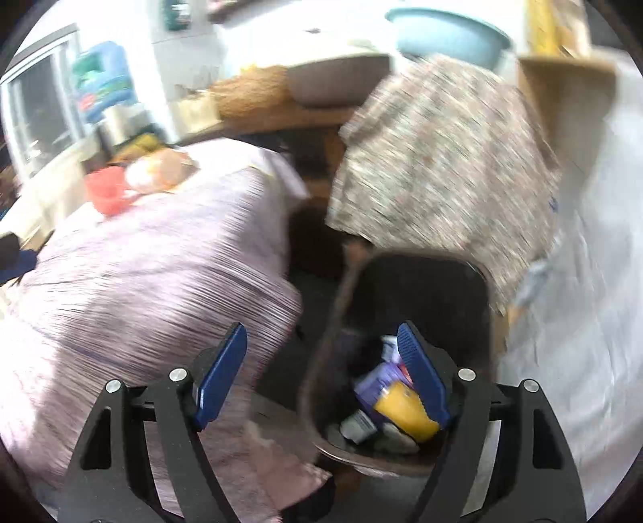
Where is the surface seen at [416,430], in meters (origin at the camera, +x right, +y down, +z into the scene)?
(0.153, 0.274, 0.309)

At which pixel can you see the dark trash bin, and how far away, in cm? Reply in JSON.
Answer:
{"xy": [422, 282], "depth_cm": 37.9}

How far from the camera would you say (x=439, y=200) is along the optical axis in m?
0.536

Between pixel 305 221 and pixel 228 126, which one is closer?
pixel 228 126

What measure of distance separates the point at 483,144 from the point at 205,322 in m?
0.556

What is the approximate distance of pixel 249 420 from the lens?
7.99 inches

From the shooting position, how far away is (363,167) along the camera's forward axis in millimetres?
565

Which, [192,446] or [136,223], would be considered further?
[136,223]

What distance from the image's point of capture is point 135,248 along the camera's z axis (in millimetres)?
204

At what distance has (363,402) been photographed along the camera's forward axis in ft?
1.240

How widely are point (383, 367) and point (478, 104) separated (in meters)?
0.553

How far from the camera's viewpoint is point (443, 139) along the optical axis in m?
0.436

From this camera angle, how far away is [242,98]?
58.5cm

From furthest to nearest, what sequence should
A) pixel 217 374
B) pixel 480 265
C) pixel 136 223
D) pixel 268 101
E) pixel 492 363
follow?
pixel 268 101 → pixel 480 265 → pixel 136 223 → pixel 492 363 → pixel 217 374

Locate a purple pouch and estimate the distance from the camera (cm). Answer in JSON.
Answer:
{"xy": [378, 382], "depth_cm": 39.5}

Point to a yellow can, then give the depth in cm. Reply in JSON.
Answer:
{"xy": [402, 410], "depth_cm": 32.6}

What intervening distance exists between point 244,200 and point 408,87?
1.373 ft

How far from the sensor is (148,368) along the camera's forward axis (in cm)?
11.4

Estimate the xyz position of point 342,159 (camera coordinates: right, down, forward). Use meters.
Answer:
(0.052, -0.262, 0.605)

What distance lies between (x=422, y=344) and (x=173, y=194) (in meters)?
0.333
